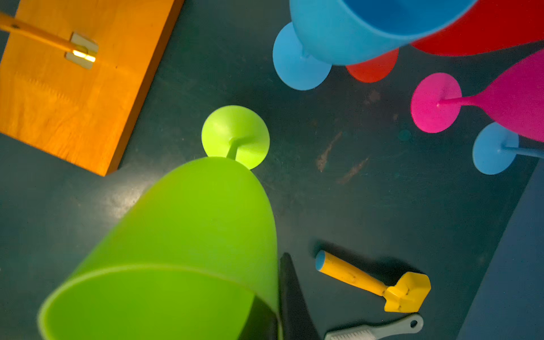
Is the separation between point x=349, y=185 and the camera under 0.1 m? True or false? False
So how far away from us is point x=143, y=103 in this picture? 0.220 m
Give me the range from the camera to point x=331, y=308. 0.297 m
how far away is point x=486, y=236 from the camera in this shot 0.309 m
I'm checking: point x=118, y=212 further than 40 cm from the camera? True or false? False
